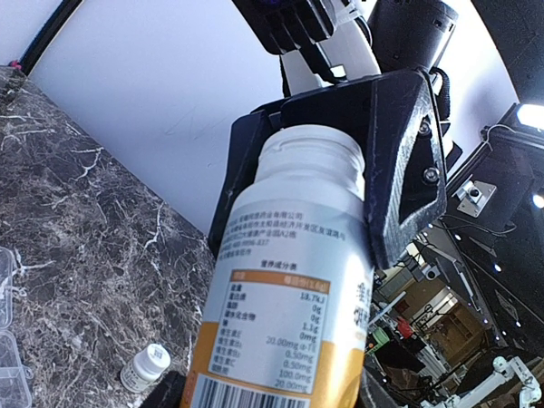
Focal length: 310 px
### How far is it, along the gripper's heading, from the fingertips to the white bottle at (151, 362)?
It's 10.3cm.

### How far across, left or right, is the white bottle at (151, 362) from the jaws?
9.4cm to the left, more or less.

